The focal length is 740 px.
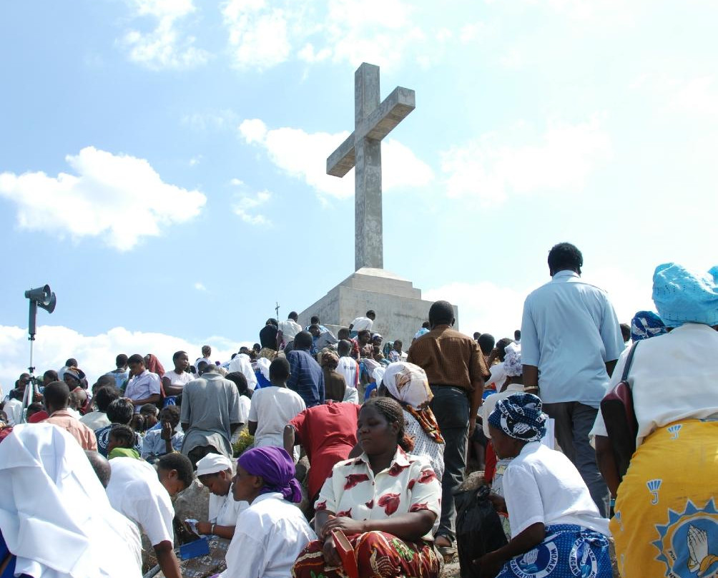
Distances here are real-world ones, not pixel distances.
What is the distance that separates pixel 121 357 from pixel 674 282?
10.4 meters

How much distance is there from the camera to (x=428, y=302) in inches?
650

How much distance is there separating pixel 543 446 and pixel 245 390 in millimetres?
6400

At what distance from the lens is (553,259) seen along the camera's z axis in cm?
531

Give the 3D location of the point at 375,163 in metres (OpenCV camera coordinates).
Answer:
(0.37, -2.87, 17.03)

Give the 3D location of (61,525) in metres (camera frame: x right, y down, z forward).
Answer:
(-1.05, 0.84, 2.63)

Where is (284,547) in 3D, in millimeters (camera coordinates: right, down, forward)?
(-374, 1306, 3758)

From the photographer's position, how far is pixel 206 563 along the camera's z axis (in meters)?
5.09

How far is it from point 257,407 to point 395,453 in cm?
287

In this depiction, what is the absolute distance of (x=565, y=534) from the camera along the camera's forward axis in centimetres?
343

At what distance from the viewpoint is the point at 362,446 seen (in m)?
4.13

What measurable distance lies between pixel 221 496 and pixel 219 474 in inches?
6.9

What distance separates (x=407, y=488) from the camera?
394cm

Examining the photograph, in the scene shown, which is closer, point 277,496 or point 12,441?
point 12,441

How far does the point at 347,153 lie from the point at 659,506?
619 inches

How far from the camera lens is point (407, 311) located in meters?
16.1

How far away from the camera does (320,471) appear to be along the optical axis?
531 centimetres

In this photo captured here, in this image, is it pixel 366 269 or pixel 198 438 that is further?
pixel 366 269

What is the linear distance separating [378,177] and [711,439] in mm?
14651

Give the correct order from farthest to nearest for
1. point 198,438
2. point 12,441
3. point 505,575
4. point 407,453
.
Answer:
point 198,438 > point 407,453 > point 505,575 > point 12,441

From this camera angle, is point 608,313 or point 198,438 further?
point 198,438

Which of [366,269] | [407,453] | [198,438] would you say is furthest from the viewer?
[366,269]

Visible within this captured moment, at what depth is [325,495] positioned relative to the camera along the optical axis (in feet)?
13.2
